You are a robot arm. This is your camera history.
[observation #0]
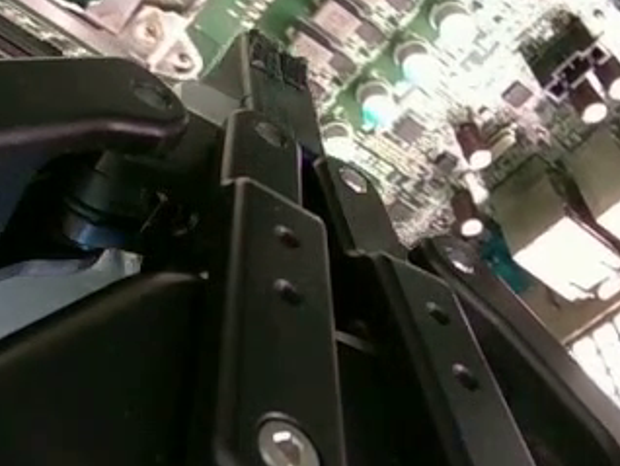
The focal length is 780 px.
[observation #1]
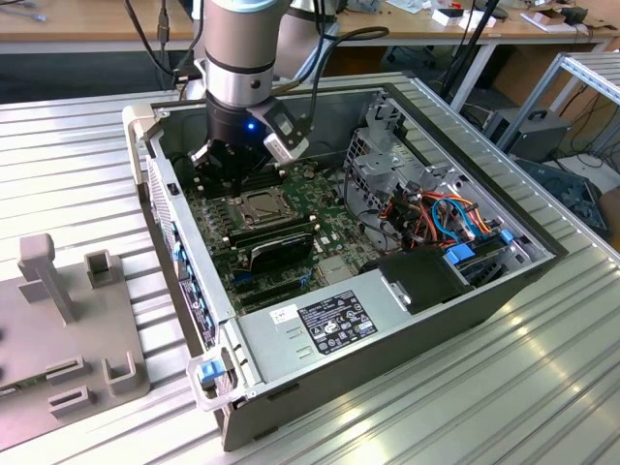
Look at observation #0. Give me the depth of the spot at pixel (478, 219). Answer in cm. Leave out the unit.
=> 21.9
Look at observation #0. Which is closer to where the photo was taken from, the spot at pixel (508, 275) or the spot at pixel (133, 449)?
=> spot at pixel (133, 449)
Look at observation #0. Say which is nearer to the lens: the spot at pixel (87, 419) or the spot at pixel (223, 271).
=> spot at pixel (87, 419)
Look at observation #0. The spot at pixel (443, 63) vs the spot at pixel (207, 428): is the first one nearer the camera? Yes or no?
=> No.
